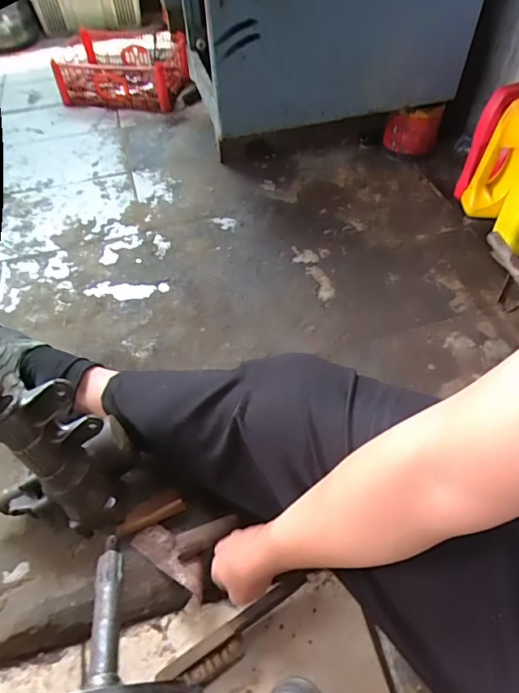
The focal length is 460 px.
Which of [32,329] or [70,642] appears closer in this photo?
[70,642]

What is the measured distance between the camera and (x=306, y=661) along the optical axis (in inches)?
25.17

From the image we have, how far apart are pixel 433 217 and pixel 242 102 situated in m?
0.55

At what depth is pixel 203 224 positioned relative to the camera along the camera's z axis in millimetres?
1175

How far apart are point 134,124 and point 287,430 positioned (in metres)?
1.25

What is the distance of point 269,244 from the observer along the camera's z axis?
3.655ft

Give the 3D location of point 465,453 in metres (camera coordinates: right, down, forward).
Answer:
(0.146, 0.076, 0.327)

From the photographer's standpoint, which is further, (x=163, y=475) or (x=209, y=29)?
(x=209, y=29)

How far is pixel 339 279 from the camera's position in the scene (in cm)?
105.3

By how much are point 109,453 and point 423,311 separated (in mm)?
691

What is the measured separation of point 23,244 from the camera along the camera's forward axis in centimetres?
113.1

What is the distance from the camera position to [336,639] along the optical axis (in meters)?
0.66

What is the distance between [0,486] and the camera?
0.78 meters

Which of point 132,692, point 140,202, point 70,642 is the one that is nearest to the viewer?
point 132,692

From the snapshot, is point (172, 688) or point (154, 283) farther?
point (154, 283)

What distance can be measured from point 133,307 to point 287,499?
0.62m

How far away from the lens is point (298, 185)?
4.154ft

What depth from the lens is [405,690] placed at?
58.9 cm

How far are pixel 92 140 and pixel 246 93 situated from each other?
1.973 ft

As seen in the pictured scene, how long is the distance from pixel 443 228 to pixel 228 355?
0.65m

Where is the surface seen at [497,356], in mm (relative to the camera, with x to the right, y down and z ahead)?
(477, 20, 922)

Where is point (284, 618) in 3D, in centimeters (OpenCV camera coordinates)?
(3.6, 39.5, 66.7)

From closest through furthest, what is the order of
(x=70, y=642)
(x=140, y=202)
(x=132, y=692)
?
(x=132, y=692) < (x=70, y=642) < (x=140, y=202)
